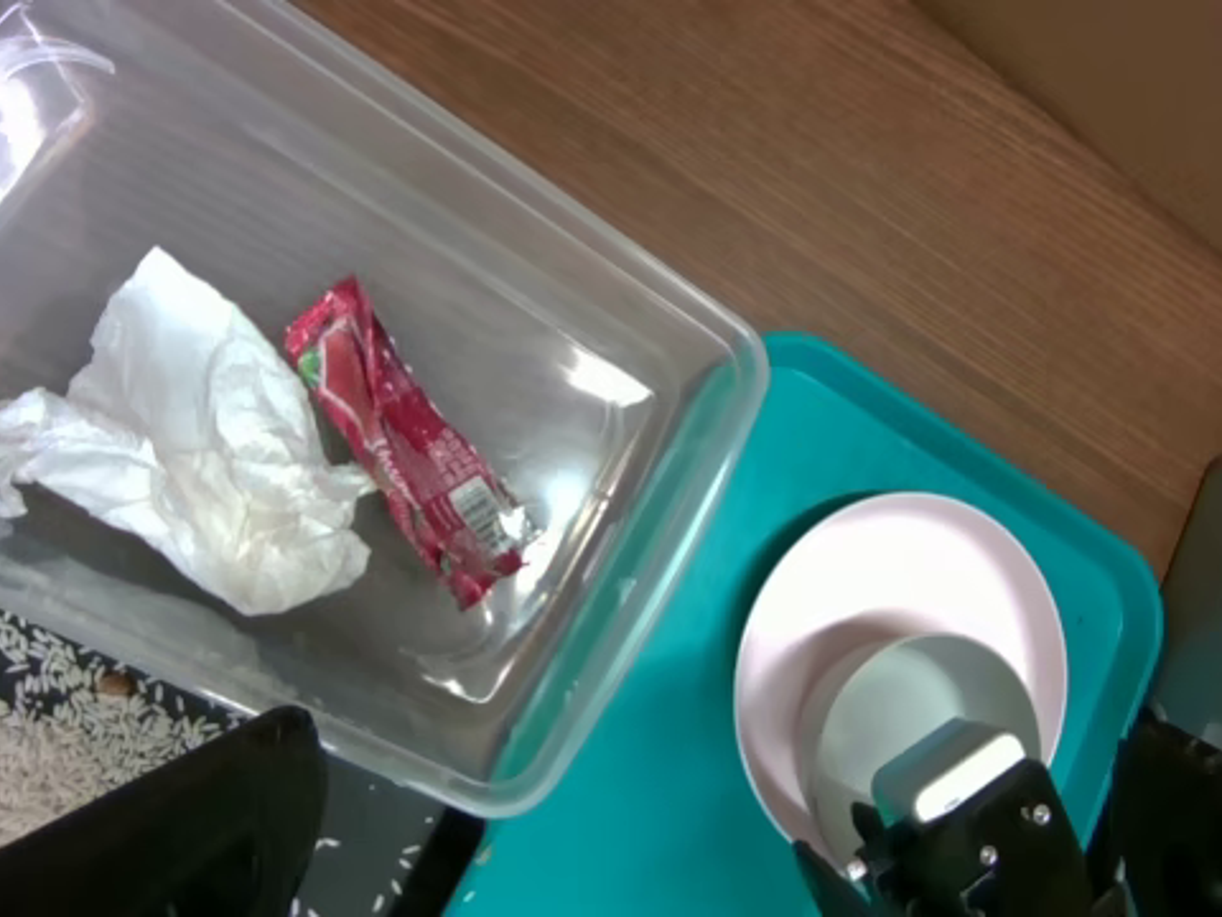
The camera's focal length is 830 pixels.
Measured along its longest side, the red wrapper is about 12.7 cm.
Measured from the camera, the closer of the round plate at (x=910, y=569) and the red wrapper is the red wrapper.
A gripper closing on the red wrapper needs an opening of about 3.4 cm.
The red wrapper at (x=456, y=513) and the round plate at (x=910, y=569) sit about 22.4 cm from each other.
